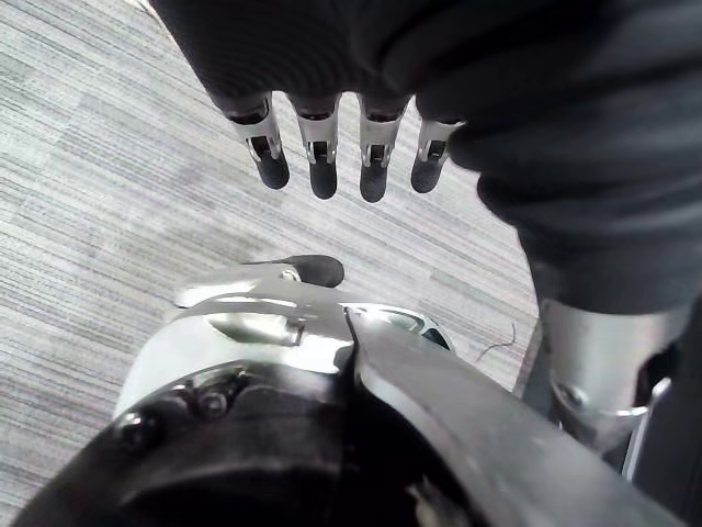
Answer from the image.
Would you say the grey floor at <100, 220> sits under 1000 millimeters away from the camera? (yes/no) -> Yes
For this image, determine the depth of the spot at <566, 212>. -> Estimated at 62 millimeters.
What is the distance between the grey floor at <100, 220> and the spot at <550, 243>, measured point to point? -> Roughly 635 millimeters in a straight line.
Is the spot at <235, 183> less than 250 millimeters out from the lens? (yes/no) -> No
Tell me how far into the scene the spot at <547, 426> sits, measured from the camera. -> I'd say 94 millimeters.
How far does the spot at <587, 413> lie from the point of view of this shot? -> Estimated at 91 millimeters.
